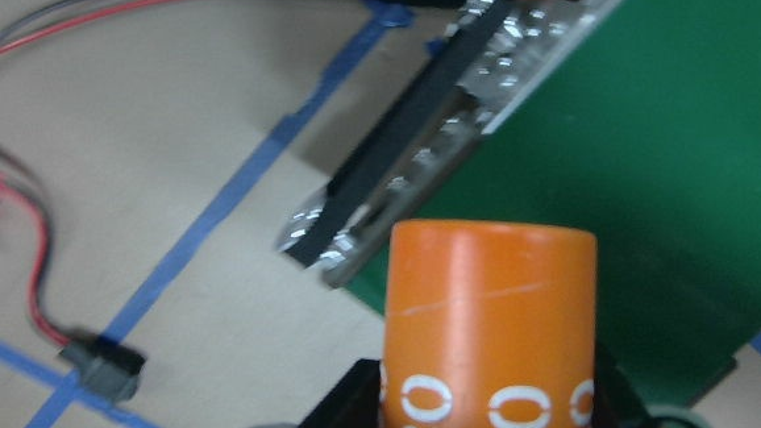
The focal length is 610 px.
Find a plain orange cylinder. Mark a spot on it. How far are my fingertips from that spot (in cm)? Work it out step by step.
Where the fingertips would meet: pixel (472, 376), depth ≈ 16.0 cm
Plain orange cylinder: pixel (487, 375), depth ≈ 10.9 cm
Forward = object depth − fingertip depth = 10.9 − 16.0 = -5.1 cm
Right of the fingertips ≈ -0.1 cm
Down from the fingertips ≈ -1.9 cm
Total distance = √(forward² + right² + down²) = √((-5.1)² + (-0.1)² + (-1.9)²) = 5.4 cm
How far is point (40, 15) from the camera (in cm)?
24.6
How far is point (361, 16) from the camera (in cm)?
26.4
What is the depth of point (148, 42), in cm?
25.5
